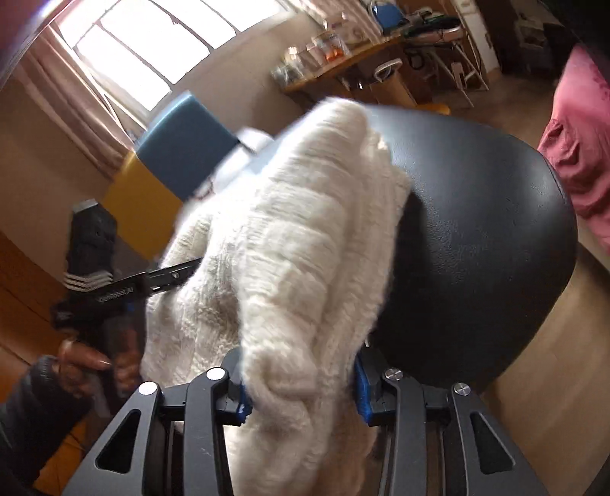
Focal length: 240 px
* **the point at (452, 224) depth estimate:** 7 in
* **Euclidean distance the point at (469, 264) to the point at (262, 103):** 55 in
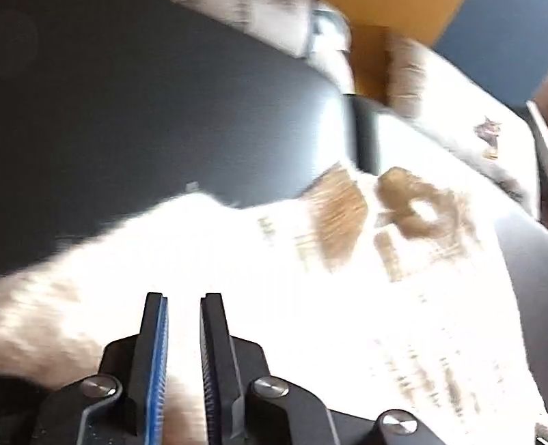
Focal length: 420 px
* **the point at (184, 181) depth estimate:** 11 in
* **Euclidean distance the point at (220, 33) to the point at (148, 178):** 8 in
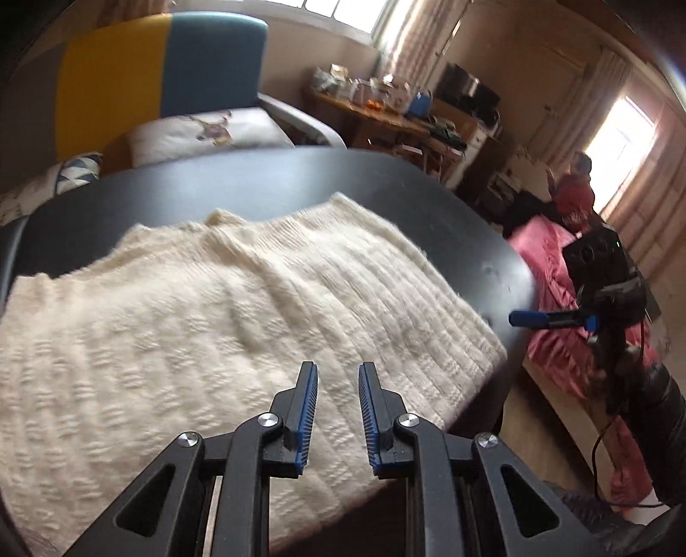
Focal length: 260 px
* **the point at (199, 113) depth estimate:** 25 in
* **Euclidean distance the point at (433, 383) to the point at (485, 405):** 4 in
